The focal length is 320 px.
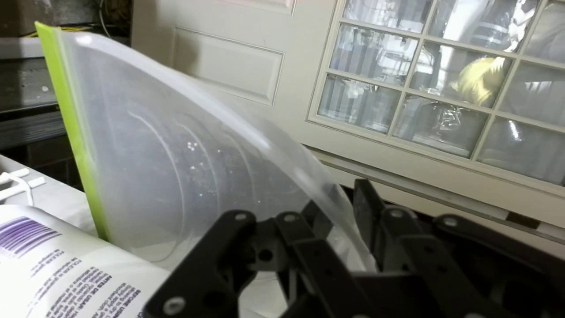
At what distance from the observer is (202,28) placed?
4.666 feet

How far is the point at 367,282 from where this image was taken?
0.285 ft

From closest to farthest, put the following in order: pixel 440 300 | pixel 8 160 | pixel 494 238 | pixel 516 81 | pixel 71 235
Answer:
pixel 440 300 → pixel 494 238 → pixel 71 235 → pixel 8 160 → pixel 516 81

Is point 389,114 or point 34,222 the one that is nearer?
point 34,222

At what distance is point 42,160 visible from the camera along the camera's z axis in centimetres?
140.8

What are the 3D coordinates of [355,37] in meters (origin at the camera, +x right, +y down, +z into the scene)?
(0.267, -0.467, 1.219)

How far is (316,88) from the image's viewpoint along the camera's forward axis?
4.309 feet

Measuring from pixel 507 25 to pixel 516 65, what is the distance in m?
0.133

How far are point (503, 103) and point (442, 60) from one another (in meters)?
0.260

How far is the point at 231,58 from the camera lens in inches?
55.23

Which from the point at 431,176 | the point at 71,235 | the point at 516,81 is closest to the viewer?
the point at 71,235

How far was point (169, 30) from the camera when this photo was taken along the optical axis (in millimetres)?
1492

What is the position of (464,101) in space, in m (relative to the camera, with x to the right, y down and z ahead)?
(0.654, -0.218, 1.180)

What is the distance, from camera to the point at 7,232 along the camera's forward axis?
0.186 m

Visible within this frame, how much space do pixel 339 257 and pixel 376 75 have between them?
4.081ft

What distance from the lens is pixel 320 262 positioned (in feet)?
0.306

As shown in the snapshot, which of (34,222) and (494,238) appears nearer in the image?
(494,238)

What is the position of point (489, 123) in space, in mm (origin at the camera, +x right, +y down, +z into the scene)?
(740, -135, 1171)

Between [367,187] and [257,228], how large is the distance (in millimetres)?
63

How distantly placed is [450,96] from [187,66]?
1130 millimetres

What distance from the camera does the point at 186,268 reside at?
9.6 cm

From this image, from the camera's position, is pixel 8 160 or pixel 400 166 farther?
pixel 400 166

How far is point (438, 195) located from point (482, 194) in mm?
154
